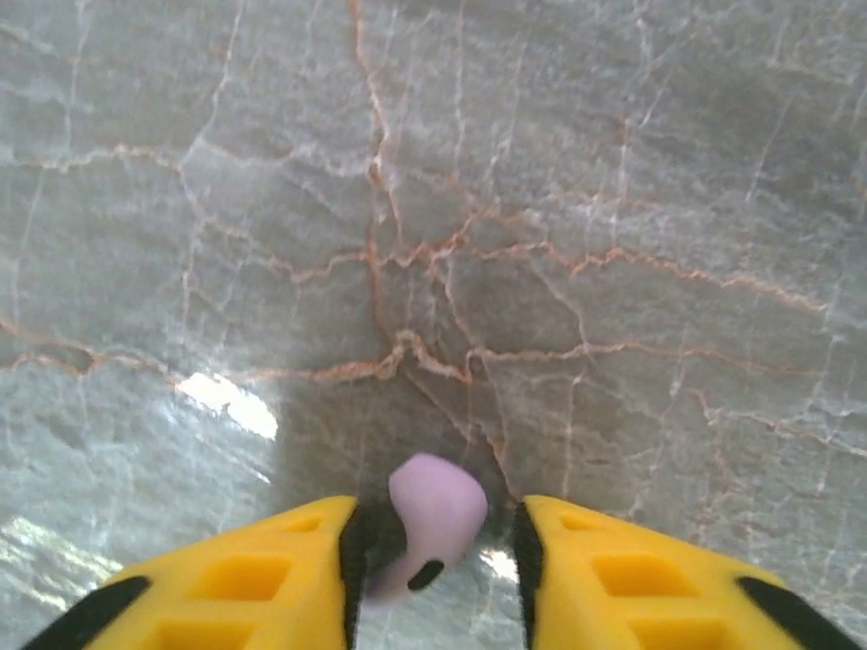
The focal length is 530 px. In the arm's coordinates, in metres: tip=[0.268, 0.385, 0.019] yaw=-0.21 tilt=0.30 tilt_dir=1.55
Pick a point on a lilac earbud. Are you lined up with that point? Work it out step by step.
Lilac earbud: at (440, 504)
Spot straight below the gripper: (441, 519)
Offset right in the picture: about 0.001 m
Offset up in the picture: about 0.006 m
Picture right, in the arm's axes = (cos(yaw), sin(yaw)) = (cos(-0.21), sin(-0.21)) = (0.978, -0.208)
Picture up, in the arm's axes = (-sin(yaw), cos(yaw)) = (0.208, 0.978)
Move = offset right * picture right + offset up * picture up = 0.001 * (0.978, -0.208) + 0.006 * (0.208, 0.978) = (0.002, 0.006) m
Target = tip + move = (0.268, 0.385) + (0.002, 0.006) = (0.270, 0.391) m
Length of the move = sqrt(0.002^2 + 0.006^2) = 0.006 m
Lined up (within 0.02 m)? 0.006 < 0.02, so yes
